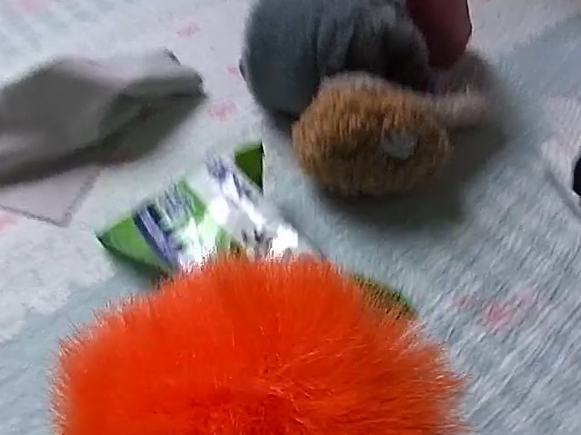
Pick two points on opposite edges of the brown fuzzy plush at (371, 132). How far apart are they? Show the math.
Physical size ≈ 5.1 cm
Edges: (371, 78), (371, 195)
Size in pixels = 195 - 78 = 117 px
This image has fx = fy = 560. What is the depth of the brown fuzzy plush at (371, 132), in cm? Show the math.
Distance = focal length × physical size / size in pixels = 560 × 5.1 / 117 = 24.4 cm
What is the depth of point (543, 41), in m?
0.346
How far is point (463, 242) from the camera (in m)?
0.240
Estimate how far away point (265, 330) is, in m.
0.078
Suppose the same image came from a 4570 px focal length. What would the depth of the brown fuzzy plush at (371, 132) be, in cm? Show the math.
Distance = focal length × physical size / size in pixels = 4570 × 5.1 / 117 = 199.2 cm
